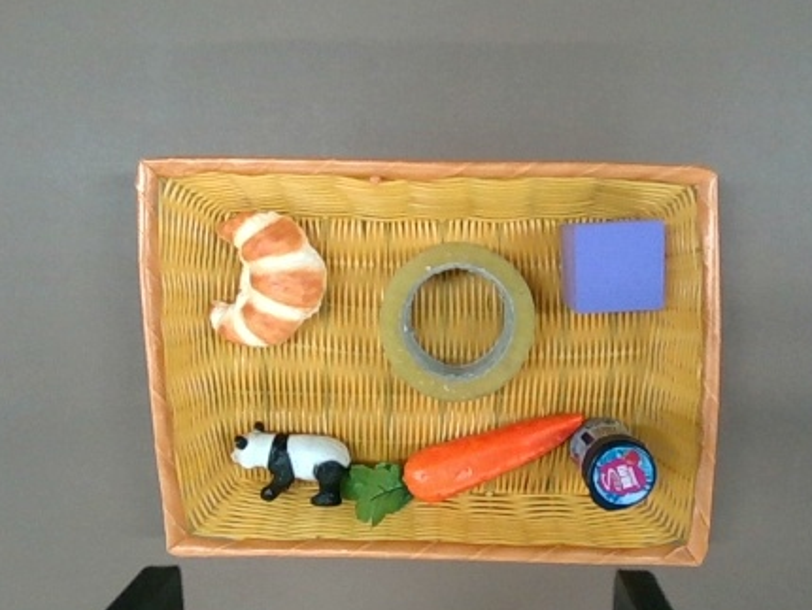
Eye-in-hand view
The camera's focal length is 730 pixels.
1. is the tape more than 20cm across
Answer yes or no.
no
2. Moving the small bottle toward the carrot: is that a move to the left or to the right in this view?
left
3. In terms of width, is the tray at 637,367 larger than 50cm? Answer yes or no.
no
